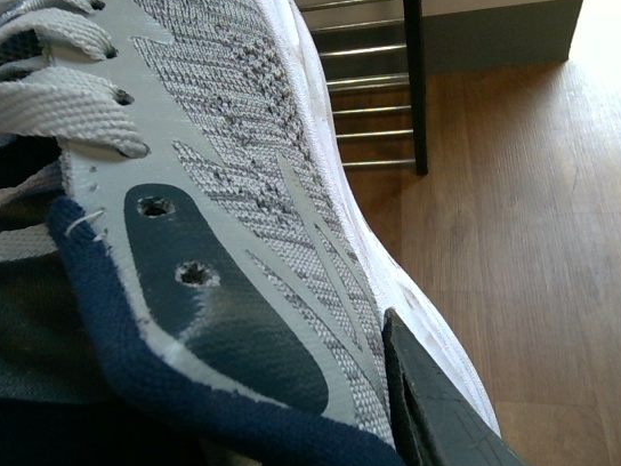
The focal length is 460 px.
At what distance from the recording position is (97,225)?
61 mm

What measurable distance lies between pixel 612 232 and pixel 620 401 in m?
0.22

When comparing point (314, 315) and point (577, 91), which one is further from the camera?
point (577, 91)

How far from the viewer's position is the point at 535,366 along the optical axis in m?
0.52

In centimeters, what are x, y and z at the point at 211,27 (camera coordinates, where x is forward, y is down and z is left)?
(10.4, -4.7, 2.3)

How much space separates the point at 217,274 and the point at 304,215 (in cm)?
2.7

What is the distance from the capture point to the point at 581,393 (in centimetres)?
49.6

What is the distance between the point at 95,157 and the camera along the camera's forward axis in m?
0.07

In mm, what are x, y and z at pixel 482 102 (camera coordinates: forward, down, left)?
(749, -219, -288)

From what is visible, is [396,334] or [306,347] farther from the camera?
[396,334]

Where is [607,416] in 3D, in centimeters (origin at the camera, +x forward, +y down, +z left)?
(47.8, 19.8, -32.0)

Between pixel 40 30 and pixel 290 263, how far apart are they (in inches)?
2.36

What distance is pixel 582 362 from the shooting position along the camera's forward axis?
0.51m

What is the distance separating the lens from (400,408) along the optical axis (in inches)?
2.83

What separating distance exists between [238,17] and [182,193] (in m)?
0.06

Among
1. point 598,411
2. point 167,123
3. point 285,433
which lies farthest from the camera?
point 598,411

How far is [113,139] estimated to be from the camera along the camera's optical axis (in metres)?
0.07

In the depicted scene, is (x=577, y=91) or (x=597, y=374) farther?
(x=577, y=91)

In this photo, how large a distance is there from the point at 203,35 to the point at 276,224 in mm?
52

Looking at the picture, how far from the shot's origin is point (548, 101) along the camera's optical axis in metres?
0.72

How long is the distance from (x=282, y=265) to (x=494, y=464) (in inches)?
1.59

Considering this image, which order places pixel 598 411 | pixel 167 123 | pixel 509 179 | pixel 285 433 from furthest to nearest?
1. pixel 509 179
2. pixel 598 411
3. pixel 167 123
4. pixel 285 433

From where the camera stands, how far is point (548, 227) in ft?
1.99
